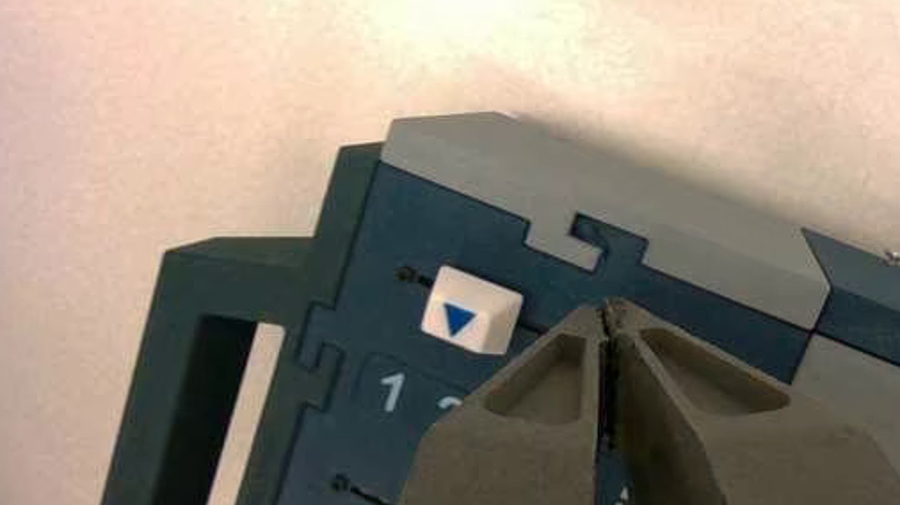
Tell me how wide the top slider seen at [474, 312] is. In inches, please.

0.8 inches

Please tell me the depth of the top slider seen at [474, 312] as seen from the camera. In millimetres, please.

158 millimetres

